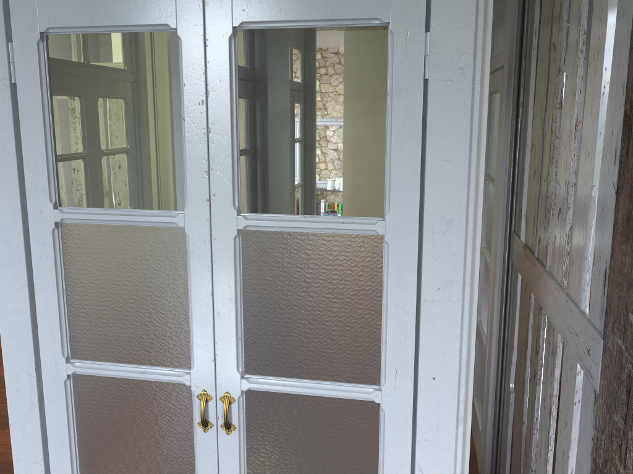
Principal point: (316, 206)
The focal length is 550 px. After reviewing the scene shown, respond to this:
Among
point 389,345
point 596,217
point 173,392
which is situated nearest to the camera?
point 596,217

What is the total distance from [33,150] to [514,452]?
1.95 metres

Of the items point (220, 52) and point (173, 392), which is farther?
point (173, 392)

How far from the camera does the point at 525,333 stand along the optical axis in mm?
1951

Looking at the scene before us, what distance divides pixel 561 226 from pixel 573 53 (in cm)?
47

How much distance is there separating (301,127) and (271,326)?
51 centimetres

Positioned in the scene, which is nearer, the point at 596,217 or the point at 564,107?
the point at 596,217

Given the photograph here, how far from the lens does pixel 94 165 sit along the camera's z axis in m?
1.41

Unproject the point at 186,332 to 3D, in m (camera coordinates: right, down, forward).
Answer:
(-0.34, 0.33, 1.45)

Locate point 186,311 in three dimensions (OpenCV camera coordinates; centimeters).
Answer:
(-34, 28, 143)

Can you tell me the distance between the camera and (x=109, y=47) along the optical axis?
4.44ft

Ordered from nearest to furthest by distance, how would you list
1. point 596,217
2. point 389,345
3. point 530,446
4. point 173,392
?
point 596,217, point 389,345, point 173,392, point 530,446

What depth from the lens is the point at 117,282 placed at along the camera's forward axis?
1458mm

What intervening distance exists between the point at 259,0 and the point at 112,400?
1.13 m

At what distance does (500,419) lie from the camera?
235 cm

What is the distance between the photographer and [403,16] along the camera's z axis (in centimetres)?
121

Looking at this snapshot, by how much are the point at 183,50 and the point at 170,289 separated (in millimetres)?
609

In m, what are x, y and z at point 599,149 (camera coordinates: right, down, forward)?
(0.65, -0.13, 1.25)

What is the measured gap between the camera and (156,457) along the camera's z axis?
1526 millimetres

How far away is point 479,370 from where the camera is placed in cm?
313

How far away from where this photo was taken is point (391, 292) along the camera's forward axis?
4.31ft

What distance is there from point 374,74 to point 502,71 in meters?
1.47

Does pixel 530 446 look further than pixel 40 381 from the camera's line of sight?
Yes
